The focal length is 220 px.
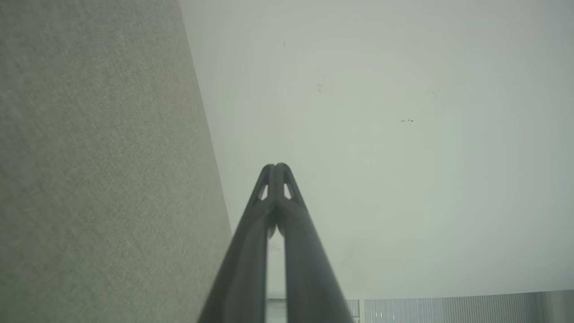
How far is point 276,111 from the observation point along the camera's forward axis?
587 mm

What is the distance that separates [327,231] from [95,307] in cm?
79.0

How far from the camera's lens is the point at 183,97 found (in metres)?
0.287

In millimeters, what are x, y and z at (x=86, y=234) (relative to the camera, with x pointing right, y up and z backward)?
(-138, -56, -146)

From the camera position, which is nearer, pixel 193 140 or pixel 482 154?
pixel 193 140

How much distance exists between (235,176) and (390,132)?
0.489m

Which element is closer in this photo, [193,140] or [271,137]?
[193,140]

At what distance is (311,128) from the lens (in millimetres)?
617

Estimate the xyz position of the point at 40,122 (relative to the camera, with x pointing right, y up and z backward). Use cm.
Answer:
(-13.9, 1.8, -11.7)

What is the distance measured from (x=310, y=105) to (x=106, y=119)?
1.561 ft

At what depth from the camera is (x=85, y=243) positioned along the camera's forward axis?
5.72 inches

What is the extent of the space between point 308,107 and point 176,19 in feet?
1.220

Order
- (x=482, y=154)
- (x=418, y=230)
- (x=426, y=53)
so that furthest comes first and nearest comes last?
1. (x=418, y=230)
2. (x=482, y=154)
3. (x=426, y=53)

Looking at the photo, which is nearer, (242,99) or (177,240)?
(177,240)

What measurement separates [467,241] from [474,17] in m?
0.768

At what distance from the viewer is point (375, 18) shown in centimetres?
47.2

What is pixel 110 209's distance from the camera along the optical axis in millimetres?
166

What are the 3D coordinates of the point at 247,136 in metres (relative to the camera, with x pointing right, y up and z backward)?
(-0.108, 0.051, -0.625)

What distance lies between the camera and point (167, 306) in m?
0.241

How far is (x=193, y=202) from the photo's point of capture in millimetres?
309

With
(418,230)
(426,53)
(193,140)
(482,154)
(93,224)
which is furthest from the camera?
(418,230)

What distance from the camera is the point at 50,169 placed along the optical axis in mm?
123

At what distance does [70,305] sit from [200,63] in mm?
500
